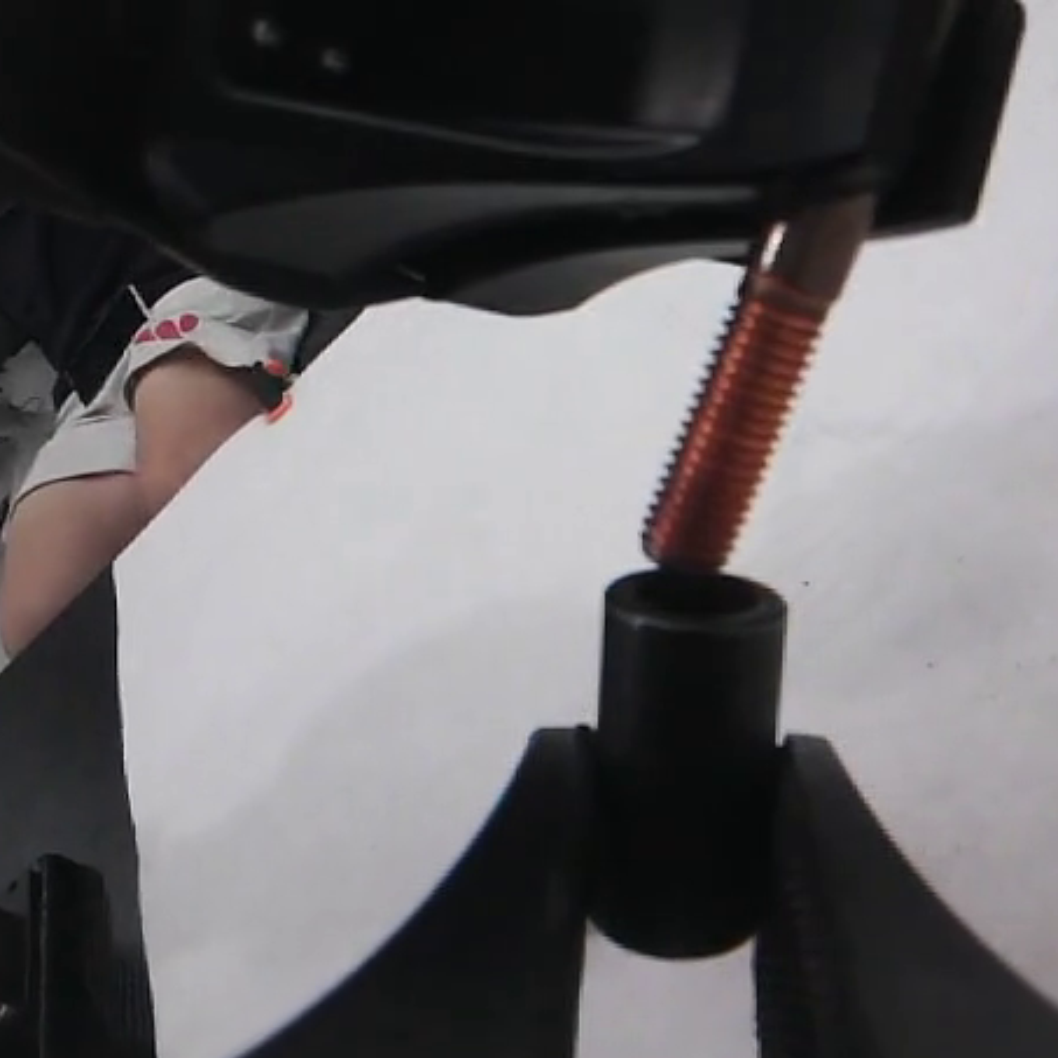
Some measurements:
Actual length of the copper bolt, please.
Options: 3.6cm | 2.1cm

3.6cm

